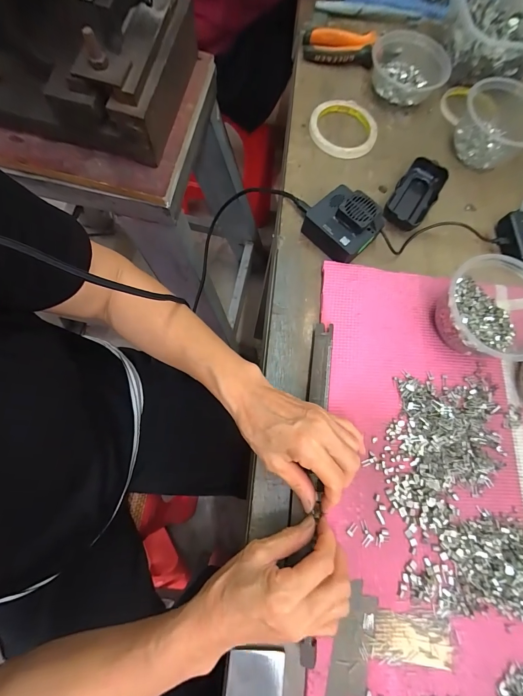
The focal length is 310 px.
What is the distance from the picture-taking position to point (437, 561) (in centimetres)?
30.4

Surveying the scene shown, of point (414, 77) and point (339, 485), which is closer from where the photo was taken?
point (339, 485)

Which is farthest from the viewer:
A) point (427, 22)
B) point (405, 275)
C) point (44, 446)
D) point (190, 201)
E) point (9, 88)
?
point (190, 201)

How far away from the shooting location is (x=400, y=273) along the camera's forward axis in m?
0.389

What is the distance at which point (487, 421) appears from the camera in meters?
0.344

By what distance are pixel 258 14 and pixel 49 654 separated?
1.056 m

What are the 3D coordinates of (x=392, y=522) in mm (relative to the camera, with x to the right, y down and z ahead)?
(131, 174, 310)

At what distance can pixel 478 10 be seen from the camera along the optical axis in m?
0.468

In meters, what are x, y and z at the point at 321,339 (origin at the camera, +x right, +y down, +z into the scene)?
(0.068, -0.010, 0.354)

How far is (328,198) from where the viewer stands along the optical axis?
379 millimetres

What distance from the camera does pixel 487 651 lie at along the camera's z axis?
289mm

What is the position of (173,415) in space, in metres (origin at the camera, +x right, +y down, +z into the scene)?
(-0.160, 0.123, 0.567)

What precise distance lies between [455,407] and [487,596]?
178 millimetres

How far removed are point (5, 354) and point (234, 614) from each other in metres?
0.252

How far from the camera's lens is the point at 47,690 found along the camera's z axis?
0.237 m

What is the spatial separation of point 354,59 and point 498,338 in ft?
1.520

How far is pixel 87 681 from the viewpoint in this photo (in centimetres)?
23.6

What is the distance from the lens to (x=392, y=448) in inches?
13.00

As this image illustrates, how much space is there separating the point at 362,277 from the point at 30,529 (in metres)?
0.435

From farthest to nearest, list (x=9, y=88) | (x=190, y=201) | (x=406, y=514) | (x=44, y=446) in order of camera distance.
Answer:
1. (x=190, y=201)
2. (x=9, y=88)
3. (x=406, y=514)
4. (x=44, y=446)

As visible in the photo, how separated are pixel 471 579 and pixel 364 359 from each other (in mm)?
234

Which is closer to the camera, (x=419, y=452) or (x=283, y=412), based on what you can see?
(x=283, y=412)

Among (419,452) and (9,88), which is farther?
(9,88)
